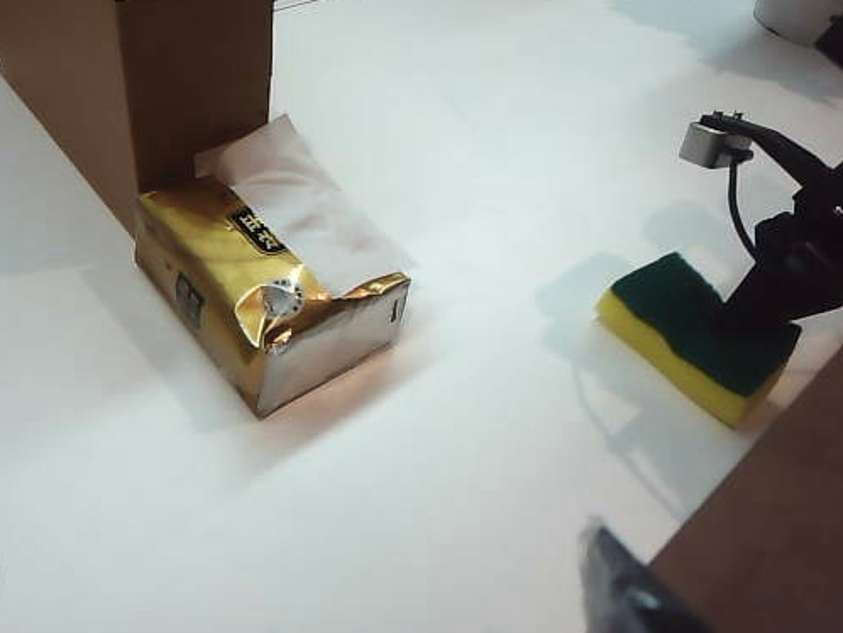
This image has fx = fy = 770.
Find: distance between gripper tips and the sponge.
~42.7 cm
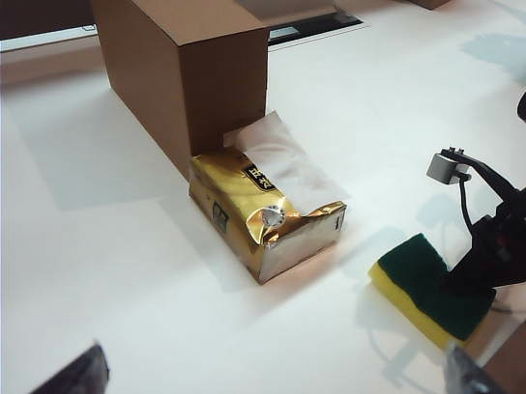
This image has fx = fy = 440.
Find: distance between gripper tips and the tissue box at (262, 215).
~29.9 cm
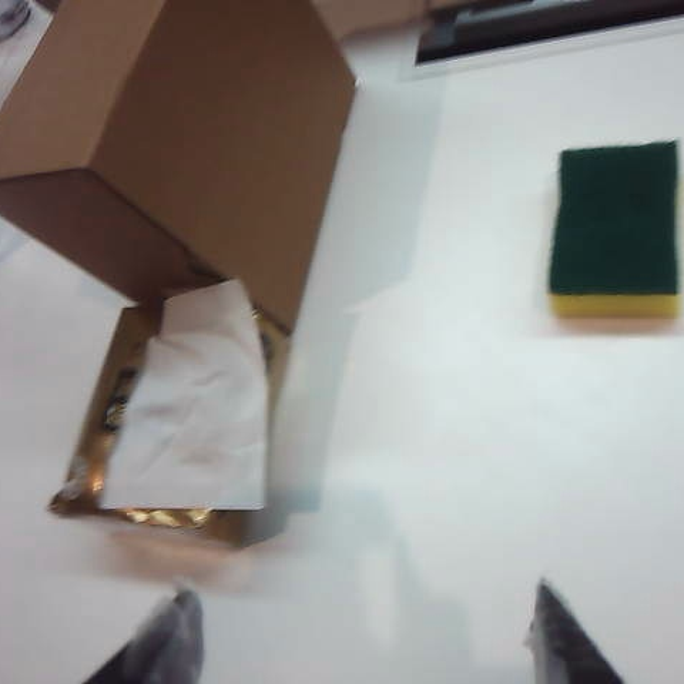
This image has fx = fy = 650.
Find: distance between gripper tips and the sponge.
~30.9 cm
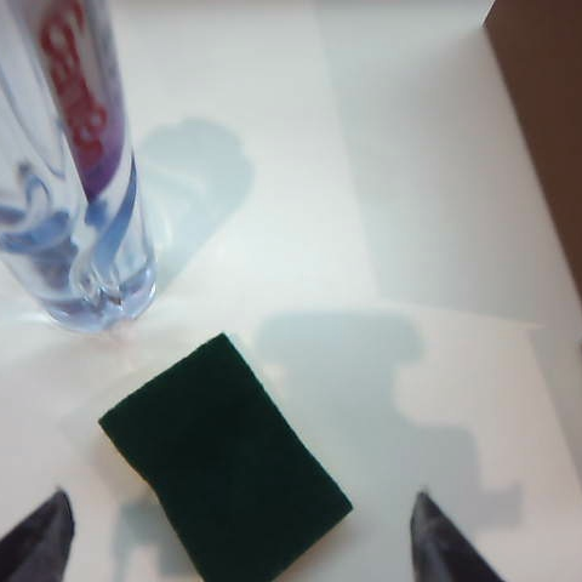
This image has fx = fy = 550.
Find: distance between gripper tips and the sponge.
~15.8 cm
